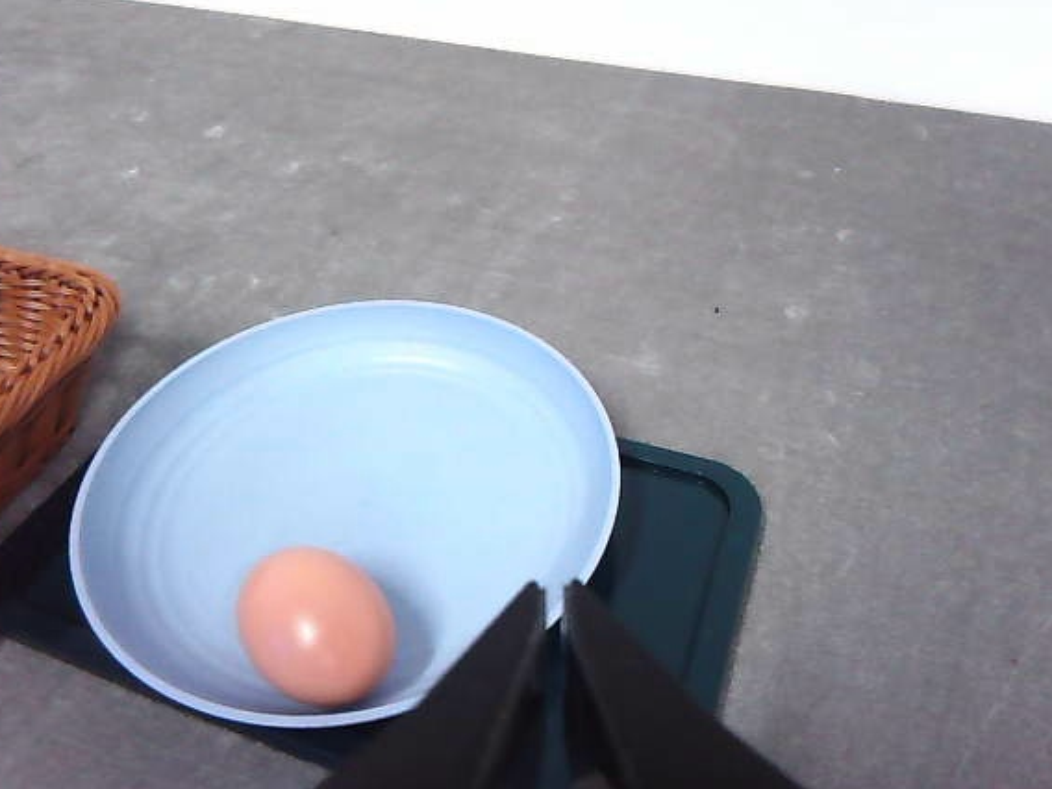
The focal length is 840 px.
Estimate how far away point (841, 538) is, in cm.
33.1
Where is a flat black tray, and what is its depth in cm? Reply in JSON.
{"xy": [682, 539], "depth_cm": 32.5}
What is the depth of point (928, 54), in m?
0.583
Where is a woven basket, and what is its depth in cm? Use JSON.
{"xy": [17, 334], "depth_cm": 37.4}
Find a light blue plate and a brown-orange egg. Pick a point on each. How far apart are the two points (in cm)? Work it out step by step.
Light blue plate: at (352, 445), depth ≈ 35.6 cm
Brown-orange egg: at (317, 625), depth ≈ 25.4 cm
Difference across the image ≈ 5.1 cm
Depth difference = 35.6 - 25.4 = 10.2 cm
Distance = √(difference across the image² + depth difference²) = √(5.1² + 10.2²) = 11.4 cm
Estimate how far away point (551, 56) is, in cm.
67.6
